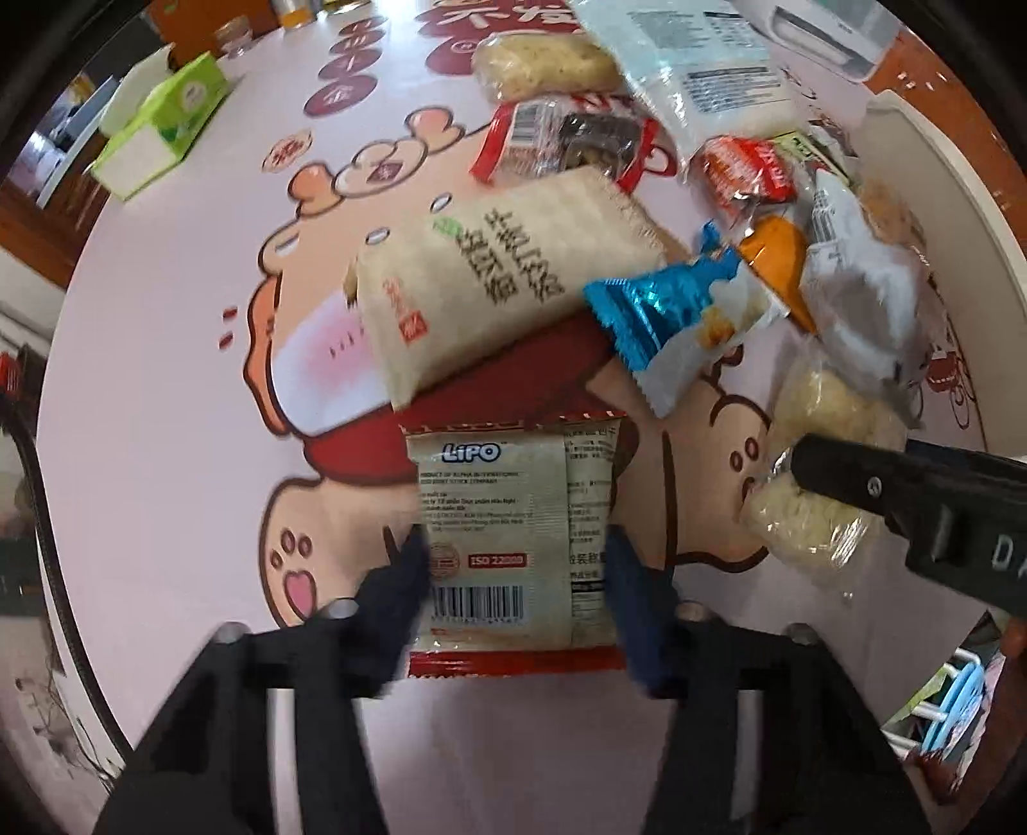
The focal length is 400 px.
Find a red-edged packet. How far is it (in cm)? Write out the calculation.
Position in the image: (515, 500)
Edge pixels: (430, 546), (604, 542)
Apparent size = √((604 - 430)² + (546 - 542)²) = 174 px
Physical size ≈ 5.1 cm
Distance = focal length · physical size / apparent size = 400 · 5.1 / 174 = 11.7 cm
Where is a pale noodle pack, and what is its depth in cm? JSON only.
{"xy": [450, 288], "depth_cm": 12.7}
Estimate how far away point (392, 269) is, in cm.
12.8
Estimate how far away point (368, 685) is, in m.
0.06
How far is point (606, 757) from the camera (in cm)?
10.8
